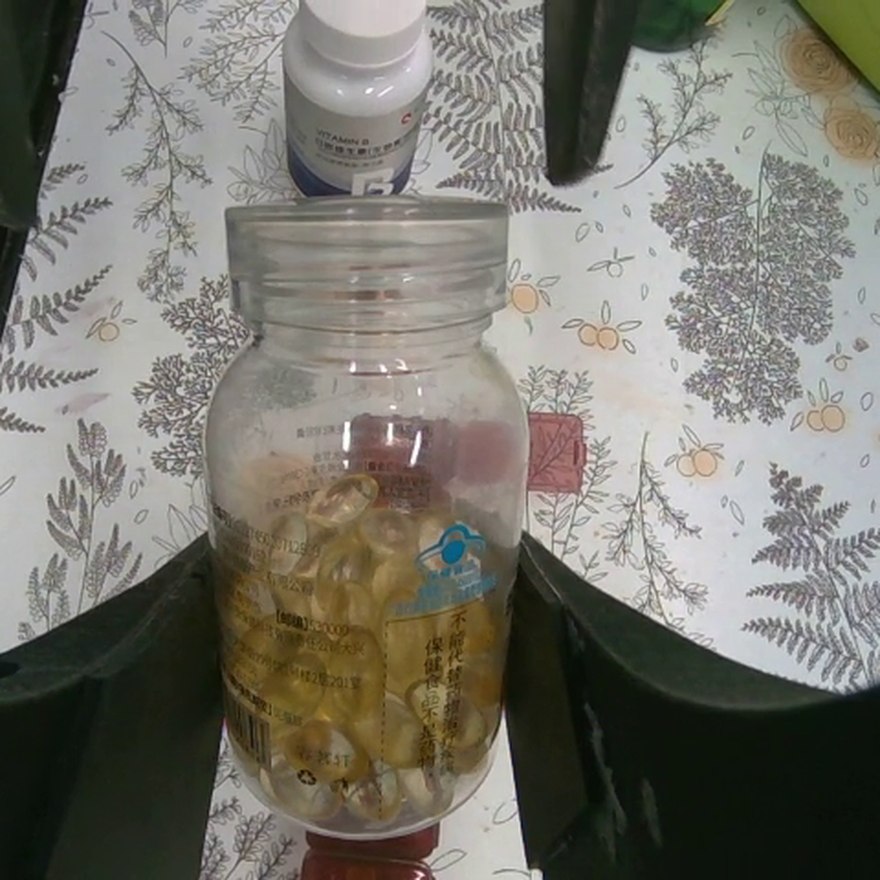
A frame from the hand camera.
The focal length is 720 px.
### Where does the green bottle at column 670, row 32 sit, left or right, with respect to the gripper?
Right, judging by the image.

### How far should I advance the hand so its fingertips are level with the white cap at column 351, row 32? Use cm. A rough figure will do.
15 centimeters forward.

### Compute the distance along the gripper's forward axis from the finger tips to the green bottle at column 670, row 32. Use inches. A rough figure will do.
Close to 10 inches.

